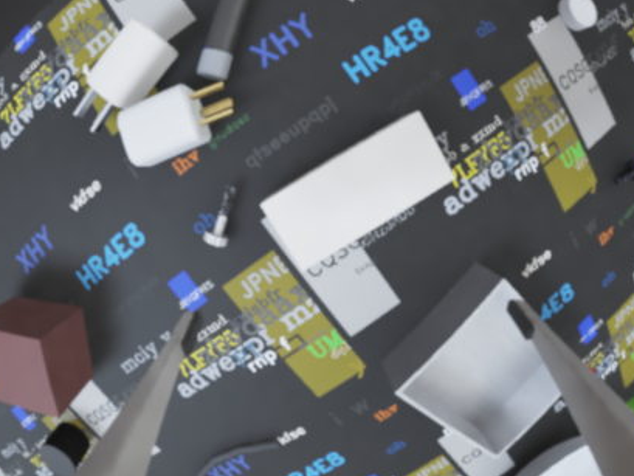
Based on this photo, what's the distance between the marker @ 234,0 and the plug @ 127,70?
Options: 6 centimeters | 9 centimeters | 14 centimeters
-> 6 centimeters
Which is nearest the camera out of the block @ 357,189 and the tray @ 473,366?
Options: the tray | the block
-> the block
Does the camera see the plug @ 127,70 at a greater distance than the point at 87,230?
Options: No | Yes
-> No
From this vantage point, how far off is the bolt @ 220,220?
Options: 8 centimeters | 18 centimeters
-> 18 centimeters
